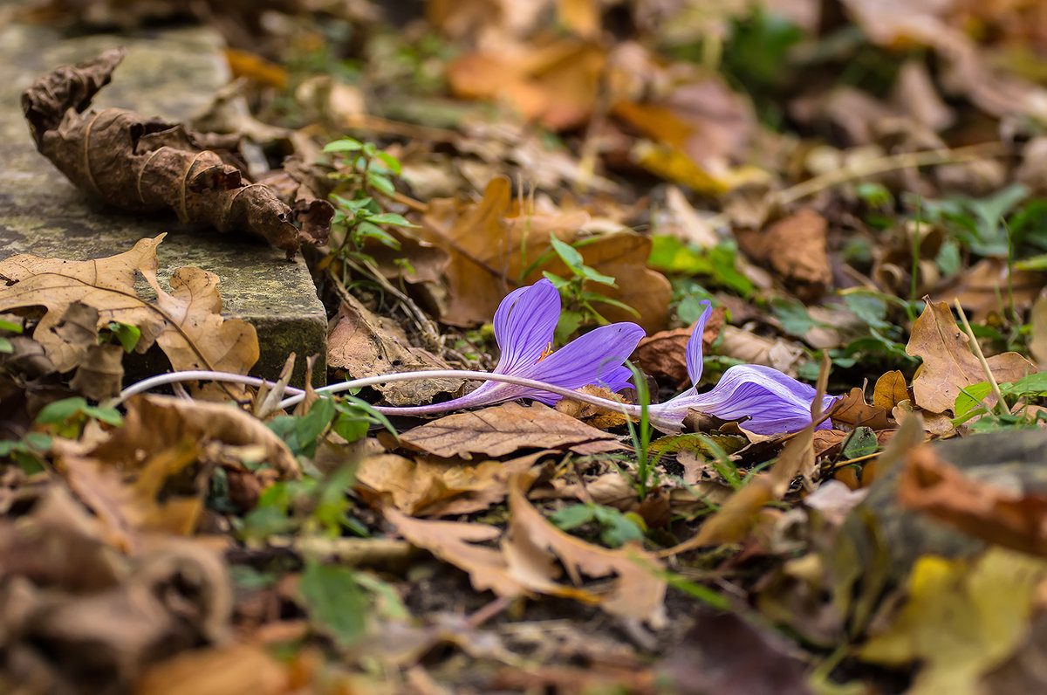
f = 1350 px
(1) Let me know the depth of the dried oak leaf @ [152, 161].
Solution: about 42.4 centimeters
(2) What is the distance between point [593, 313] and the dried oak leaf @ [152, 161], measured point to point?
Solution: about 14.9 centimeters
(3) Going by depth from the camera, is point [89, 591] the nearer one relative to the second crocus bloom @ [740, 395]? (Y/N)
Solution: Y
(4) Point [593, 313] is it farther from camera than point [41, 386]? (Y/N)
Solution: Y
